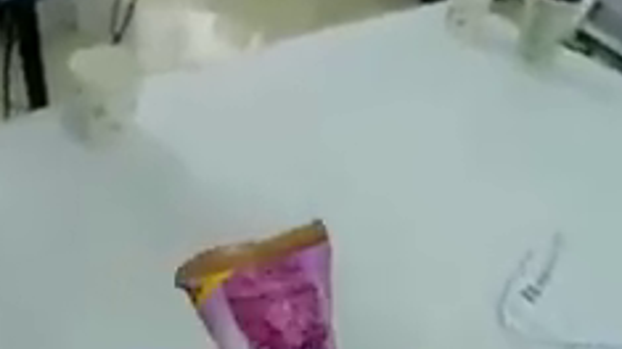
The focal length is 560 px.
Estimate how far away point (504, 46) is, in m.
0.884
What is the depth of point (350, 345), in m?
0.375
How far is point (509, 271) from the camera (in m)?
0.449
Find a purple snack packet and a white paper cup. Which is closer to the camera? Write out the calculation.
Purple snack packet: pixel (260, 294), depth ≈ 12.6 cm
White paper cup: pixel (101, 99), depth ≈ 52.3 cm
Compare the depths: 12.6 < 52.3
Answer: purple snack packet
